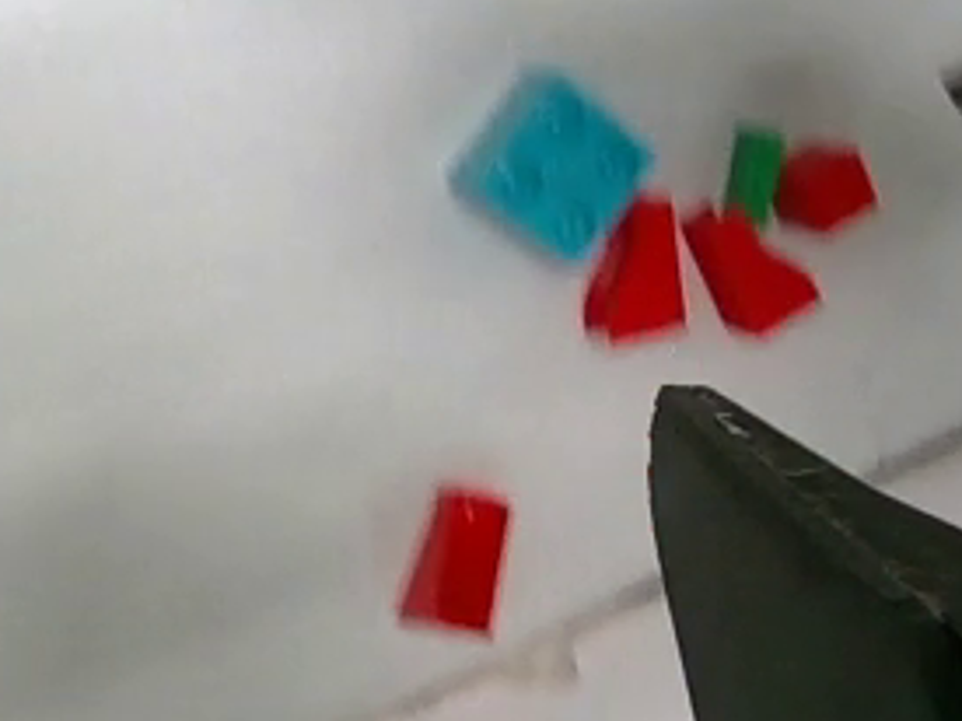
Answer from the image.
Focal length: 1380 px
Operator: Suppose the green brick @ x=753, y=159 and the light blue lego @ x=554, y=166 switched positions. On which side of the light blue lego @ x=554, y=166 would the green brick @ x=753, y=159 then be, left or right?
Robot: Left
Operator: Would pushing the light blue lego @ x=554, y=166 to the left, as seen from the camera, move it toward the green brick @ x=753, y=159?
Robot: No
